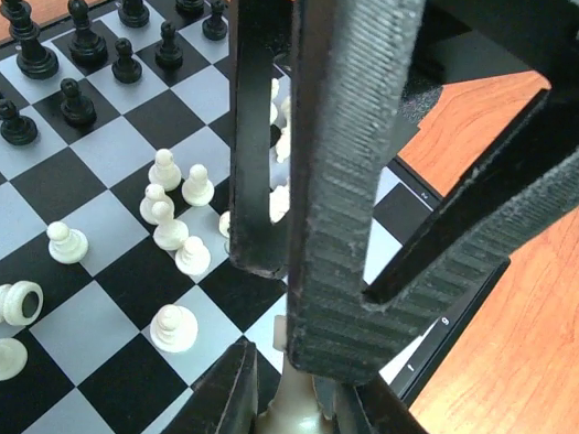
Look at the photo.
Compare the depth of the surface at 328,286 and the surface at 63,21. Which is farther? The surface at 63,21
Does the surface at 178,249 lie farther from the camera than the surface at 250,160? Yes
The surface at 265,281 further away than the surface at 254,73? Yes
depth from camera for the surface at 249,175
Report lengths in meters. Around 0.114 m
Give me the direct distance from the surface at 265,281 to the surface at 254,73. Report lengths in meters. Around 0.118 m
Find the distance between the surface at 63,21 and the surface at 328,286. Report lengths in meters. Around 0.261 m
Find the distance between the surface at 178,249 and the surface at 249,175. Report lengths in meters. Around 0.099 m
